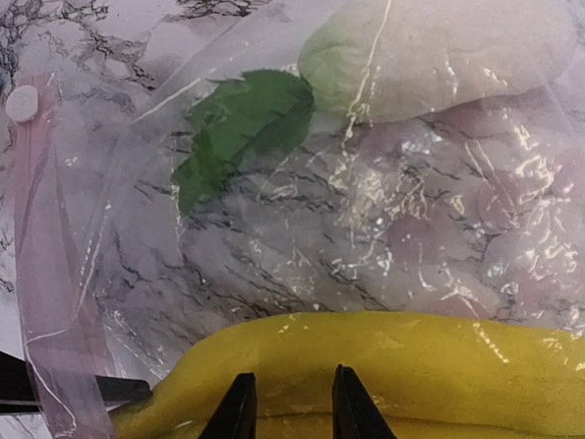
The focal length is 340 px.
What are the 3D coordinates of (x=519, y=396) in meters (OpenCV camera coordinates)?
(0.084, 0.065, 0.094)

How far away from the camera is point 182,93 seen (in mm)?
150

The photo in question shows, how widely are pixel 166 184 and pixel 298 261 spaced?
69 millimetres

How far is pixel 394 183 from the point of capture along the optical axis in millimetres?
133

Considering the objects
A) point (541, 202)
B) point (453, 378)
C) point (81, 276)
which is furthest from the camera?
point (81, 276)

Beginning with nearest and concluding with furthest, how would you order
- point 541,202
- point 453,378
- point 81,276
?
point 453,378
point 541,202
point 81,276

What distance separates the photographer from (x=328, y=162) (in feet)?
0.45

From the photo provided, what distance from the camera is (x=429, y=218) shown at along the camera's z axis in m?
0.13

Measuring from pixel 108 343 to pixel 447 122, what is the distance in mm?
190

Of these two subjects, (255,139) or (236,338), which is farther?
(255,139)

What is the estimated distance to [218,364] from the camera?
0.10 meters

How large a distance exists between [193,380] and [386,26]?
0.17 m

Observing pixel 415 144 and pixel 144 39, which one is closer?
pixel 415 144

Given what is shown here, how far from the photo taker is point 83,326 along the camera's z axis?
0.483 ft

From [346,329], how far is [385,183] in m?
0.06

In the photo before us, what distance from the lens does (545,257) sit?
12.1cm

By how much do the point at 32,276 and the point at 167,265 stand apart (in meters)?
0.09

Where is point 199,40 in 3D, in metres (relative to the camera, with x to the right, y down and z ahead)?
(-0.047, -0.091, 0.152)

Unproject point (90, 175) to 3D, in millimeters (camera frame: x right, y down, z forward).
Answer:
(-105, -22, 154)

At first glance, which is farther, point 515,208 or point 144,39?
point 144,39

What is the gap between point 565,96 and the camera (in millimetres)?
124

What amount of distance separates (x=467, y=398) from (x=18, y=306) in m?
0.23

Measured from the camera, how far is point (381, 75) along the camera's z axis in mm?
133
